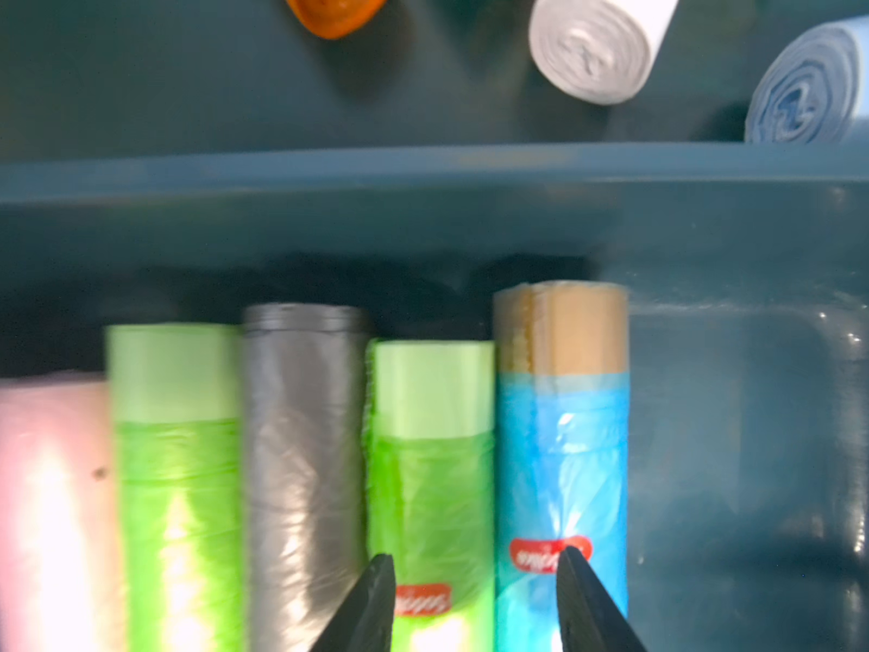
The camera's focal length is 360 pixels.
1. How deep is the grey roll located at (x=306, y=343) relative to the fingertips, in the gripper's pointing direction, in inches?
Roughly 1.3in
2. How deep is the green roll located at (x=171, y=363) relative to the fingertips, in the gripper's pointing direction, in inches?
Roughly 1.3in
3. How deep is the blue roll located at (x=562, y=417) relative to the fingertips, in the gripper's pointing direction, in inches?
Roughly 0.9in
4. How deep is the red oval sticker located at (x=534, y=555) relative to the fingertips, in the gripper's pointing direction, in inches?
Roughly 0.3in
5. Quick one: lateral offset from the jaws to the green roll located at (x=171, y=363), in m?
Left by 0.089m
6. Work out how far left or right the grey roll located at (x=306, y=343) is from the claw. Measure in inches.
Left by 1.9in
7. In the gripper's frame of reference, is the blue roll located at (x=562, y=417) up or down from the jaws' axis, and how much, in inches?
Up by 0.9in
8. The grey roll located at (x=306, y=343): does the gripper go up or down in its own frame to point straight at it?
Up
